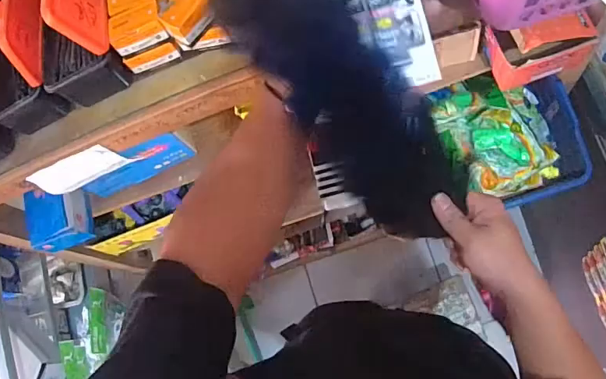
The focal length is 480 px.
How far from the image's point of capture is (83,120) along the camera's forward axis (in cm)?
46.0

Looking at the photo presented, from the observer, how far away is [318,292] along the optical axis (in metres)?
1.573

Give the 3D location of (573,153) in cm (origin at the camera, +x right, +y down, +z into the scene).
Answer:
(49.8, -5.6, 78.2)

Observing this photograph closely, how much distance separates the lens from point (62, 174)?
1.582ft

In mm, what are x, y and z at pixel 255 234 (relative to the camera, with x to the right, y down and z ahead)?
(-40, 38, 397)

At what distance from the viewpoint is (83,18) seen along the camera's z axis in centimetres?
36.7

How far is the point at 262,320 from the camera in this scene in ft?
5.168

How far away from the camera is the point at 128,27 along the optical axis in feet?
1.270

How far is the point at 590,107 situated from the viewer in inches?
29.54

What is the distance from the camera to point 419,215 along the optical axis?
40.6 centimetres

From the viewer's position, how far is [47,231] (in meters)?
0.678
